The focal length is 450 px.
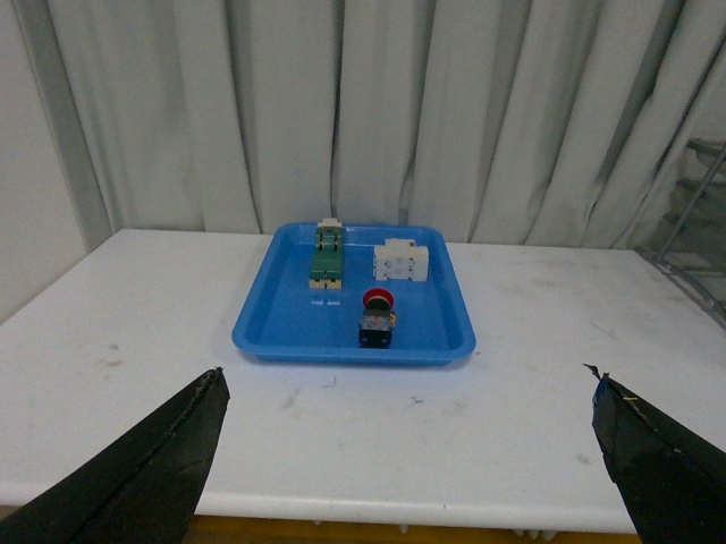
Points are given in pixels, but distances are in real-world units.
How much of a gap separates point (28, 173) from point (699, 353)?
33.52 inches

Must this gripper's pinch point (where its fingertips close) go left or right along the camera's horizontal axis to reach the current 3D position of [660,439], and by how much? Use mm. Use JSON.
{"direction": "right", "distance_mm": 44}

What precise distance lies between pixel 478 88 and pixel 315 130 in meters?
0.226

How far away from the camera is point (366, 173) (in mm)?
674

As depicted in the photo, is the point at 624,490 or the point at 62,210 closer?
the point at 624,490

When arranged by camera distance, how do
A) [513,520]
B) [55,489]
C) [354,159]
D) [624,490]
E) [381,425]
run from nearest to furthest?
[55,489] < [624,490] < [513,520] < [381,425] < [354,159]

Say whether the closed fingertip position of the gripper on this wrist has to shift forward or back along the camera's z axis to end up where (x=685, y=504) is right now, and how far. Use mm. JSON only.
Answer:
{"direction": "back", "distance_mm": 27}

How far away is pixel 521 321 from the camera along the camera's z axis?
57.2cm

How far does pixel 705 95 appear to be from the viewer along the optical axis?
57.8 centimetres

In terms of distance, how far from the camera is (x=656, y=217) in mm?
703

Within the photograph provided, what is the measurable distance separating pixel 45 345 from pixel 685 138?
850mm

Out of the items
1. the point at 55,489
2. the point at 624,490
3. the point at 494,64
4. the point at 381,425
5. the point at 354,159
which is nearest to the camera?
the point at 55,489

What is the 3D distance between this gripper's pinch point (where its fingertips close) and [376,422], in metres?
0.344

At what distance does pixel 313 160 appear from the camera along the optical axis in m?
0.663

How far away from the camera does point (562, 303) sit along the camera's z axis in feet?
2.006

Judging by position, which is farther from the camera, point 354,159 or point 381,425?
point 354,159

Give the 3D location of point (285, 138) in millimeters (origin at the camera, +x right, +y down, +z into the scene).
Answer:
(-110, -199, 643)

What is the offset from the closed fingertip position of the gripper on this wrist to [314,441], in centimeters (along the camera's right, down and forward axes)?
(-5.2, 12.5, 30.3)

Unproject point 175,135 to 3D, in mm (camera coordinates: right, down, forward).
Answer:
(-271, -208, 653)

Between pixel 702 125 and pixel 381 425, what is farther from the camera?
pixel 702 125

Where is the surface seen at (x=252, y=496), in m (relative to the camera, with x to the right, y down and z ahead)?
(-0.087, 0.173, 0.357)

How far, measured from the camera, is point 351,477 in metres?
0.375

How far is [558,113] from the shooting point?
0.627 metres

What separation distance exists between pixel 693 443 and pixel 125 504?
3.62 inches

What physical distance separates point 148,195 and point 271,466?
20.23 inches

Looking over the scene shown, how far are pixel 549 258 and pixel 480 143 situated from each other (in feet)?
0.725

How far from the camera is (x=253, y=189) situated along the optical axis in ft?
2.335
